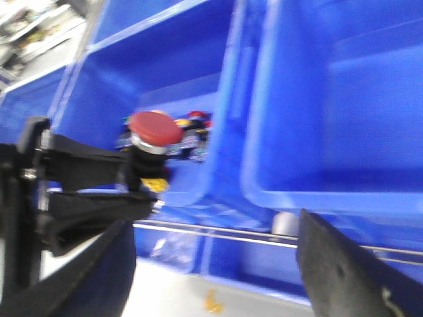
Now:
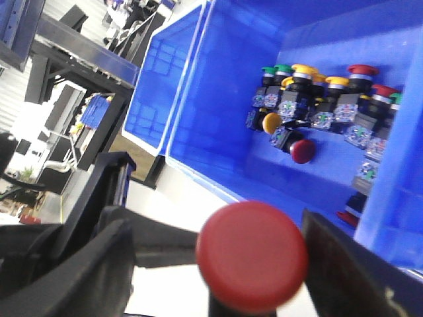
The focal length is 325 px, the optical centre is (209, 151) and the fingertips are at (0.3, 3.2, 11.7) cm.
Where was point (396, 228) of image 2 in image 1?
[222, 174]
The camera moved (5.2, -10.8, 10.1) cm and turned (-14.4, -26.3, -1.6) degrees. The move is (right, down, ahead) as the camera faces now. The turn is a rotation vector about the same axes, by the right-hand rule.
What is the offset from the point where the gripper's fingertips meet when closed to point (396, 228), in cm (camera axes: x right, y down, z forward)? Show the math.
Match in image 1: (222, 174)
Lens distortion: small
Corrected for the turn = (222, 174) rotated by (14.4, 26.3, 1.6) degrees = (389, 90)
Parallax in y = 90 - 228 = -138 px
Pixels from centre = 90 - 151 = -61 px
Depth = (focal length * move down - pixels from centre * move ahead) / parallax = (325 * (-10.8) - (-61) * 10.1) / (-138) = (-3510 - (-616.1)) / (-138) = -2893.9 / (-138) = 21.0 cm
Right of the camera = (x - centre x) * depth / focal length = (396 - 209) * 21.0 / 325 = 12.1 cm
Down from the camera = (y - centre y) * depth / focal length = (228 - 151) * 21.0 / 325 = 5.0 cm
From the fingertips = (right, down, depth) - fingertips = (12.1, 5.0, 21.0) - (0.3, 3.2, 11.7) = (11.8, 1.8, 9.3) cm
Between the fingers? no
